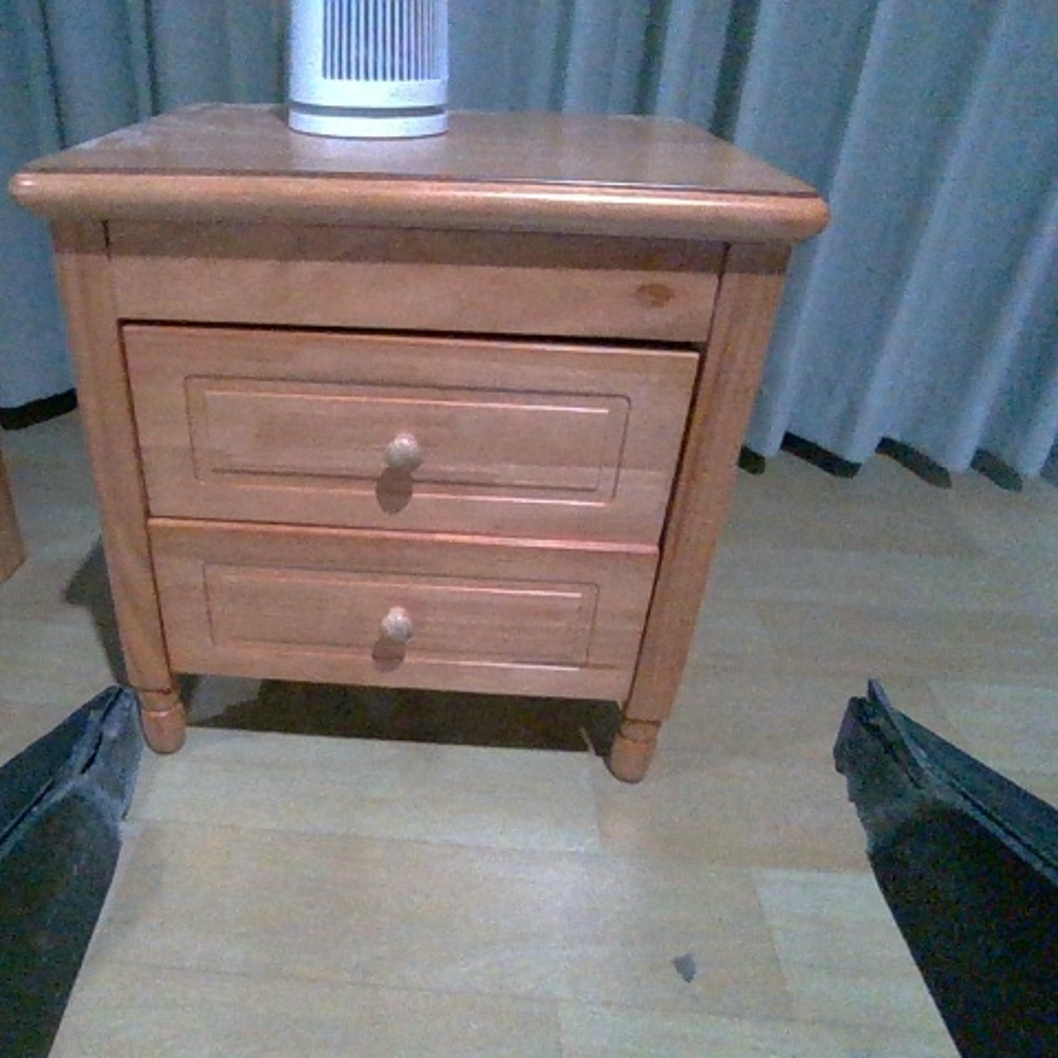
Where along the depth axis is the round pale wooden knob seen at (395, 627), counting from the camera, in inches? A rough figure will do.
25 inches
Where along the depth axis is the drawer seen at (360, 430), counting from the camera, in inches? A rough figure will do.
23 inches
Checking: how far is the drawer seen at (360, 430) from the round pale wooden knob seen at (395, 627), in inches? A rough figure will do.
6 inches
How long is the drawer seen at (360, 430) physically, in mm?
356 millimeters
